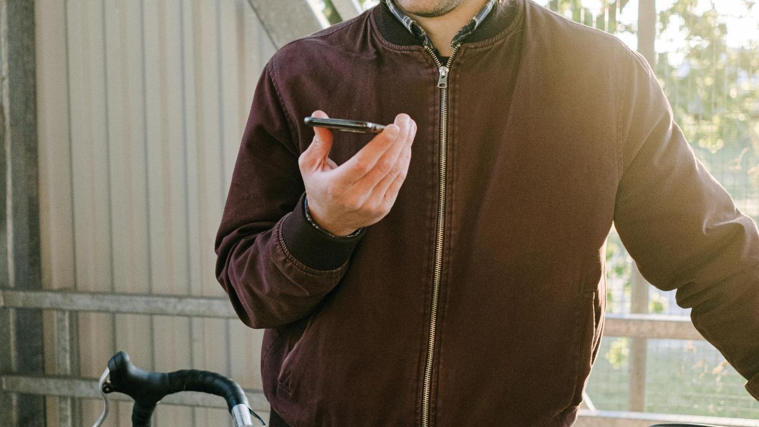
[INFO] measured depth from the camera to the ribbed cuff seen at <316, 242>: 1.34 m
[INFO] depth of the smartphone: 1.21 m
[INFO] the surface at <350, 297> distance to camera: 1.47 m
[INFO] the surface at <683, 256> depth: 1.46 m
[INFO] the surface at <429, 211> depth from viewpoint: 1.45 m
